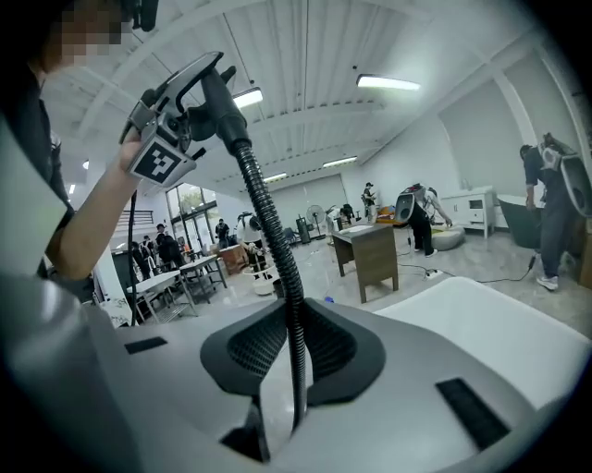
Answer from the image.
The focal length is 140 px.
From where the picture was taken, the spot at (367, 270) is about 4 ft away.
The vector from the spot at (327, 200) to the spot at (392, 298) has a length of 13 ft.
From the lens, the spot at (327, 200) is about 16 ft away.
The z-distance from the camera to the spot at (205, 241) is 16 ft.
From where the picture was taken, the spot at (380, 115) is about 8 ft away.
